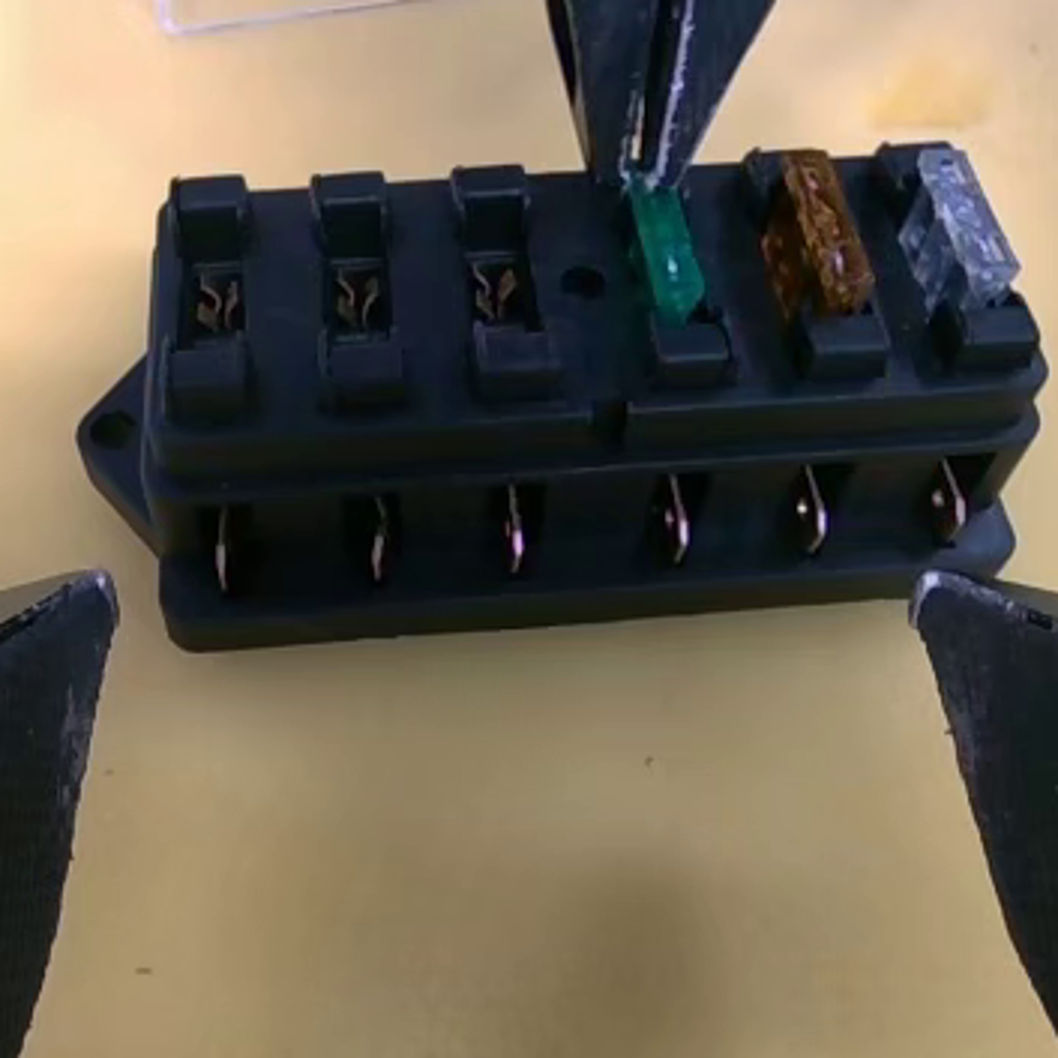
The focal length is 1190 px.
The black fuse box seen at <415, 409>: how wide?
~54 mm

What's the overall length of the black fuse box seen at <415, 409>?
~115 mm

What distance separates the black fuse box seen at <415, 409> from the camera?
~126 mm

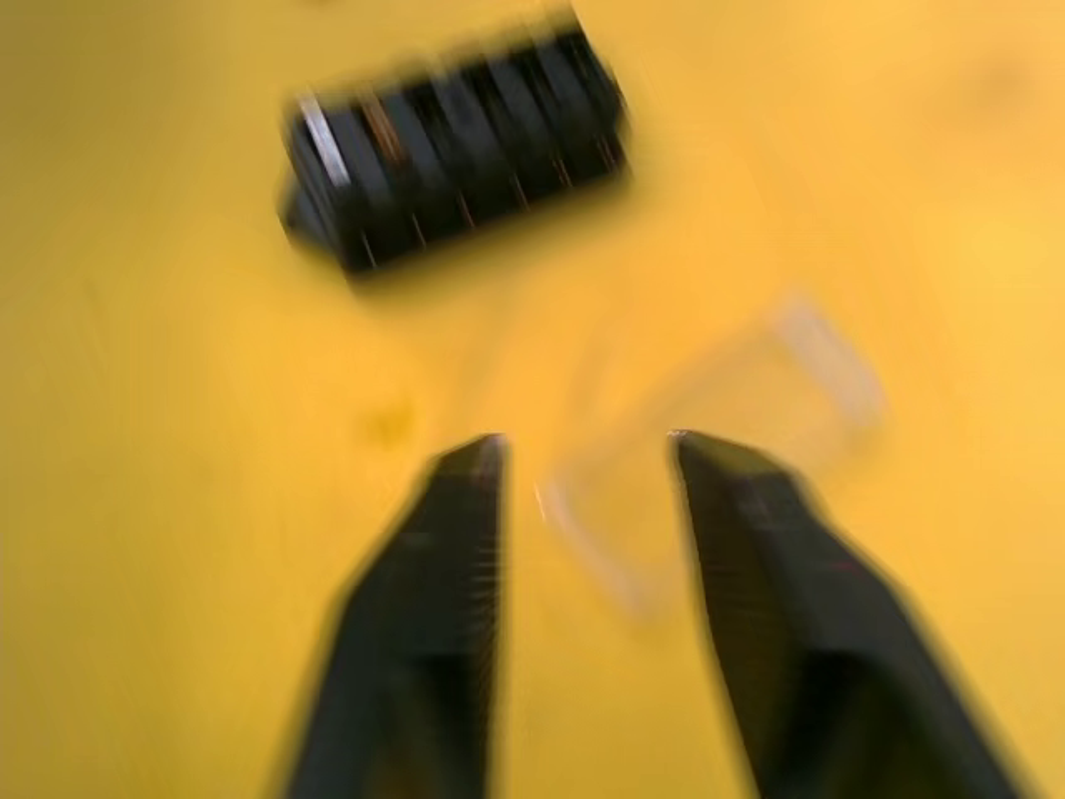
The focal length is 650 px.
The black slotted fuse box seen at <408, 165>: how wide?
~43 mm

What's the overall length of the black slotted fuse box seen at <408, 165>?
~101 mm

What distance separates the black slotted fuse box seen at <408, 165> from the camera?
~175 mm

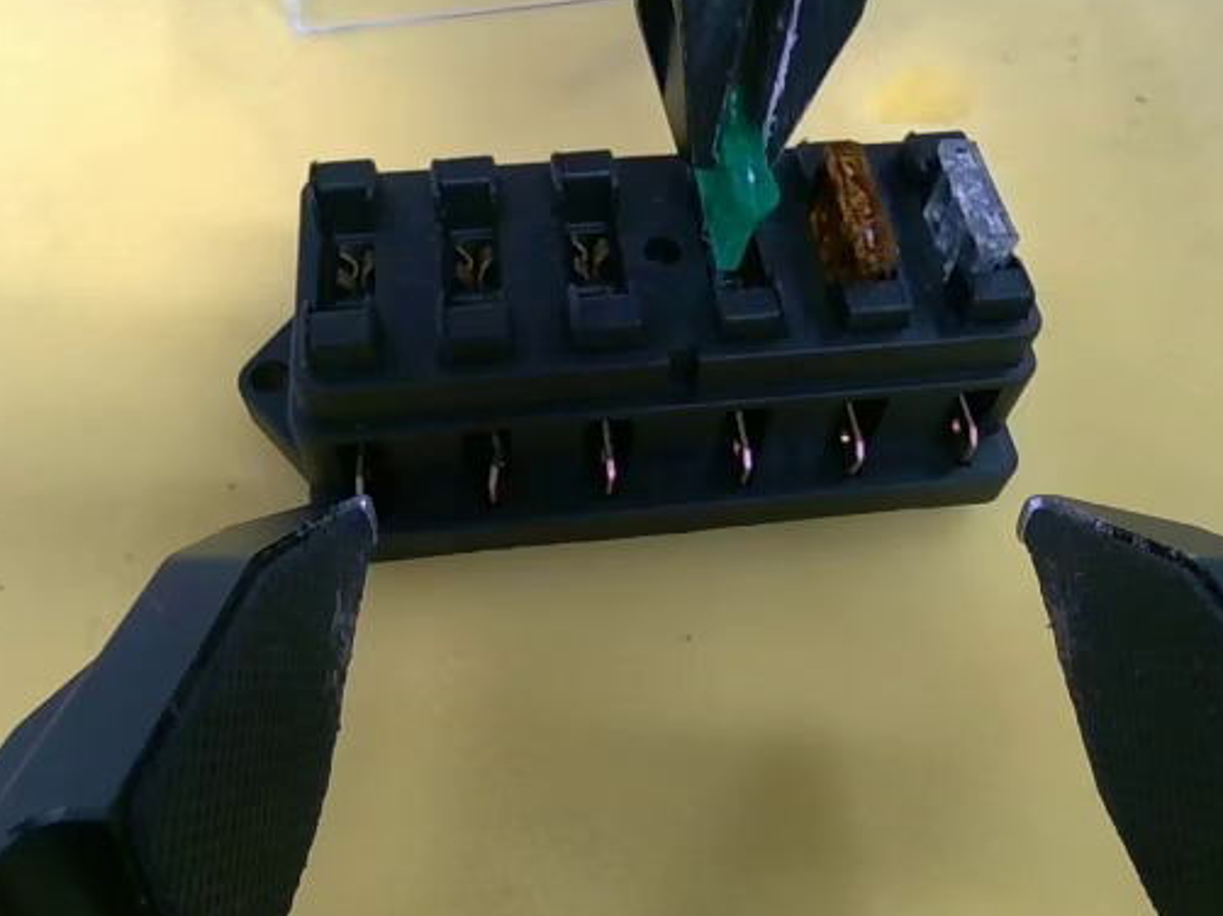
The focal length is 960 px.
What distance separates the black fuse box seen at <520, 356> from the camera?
~124 mm

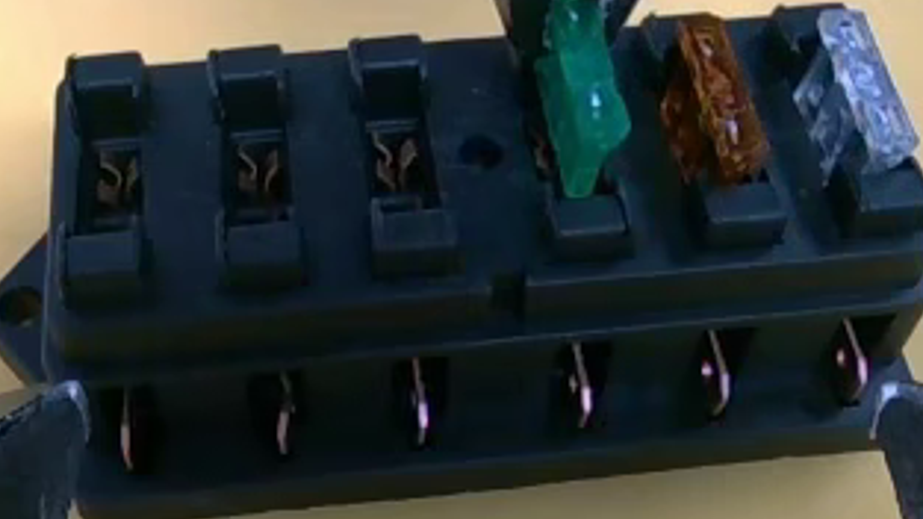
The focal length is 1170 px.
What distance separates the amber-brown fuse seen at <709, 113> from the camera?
~130 mm

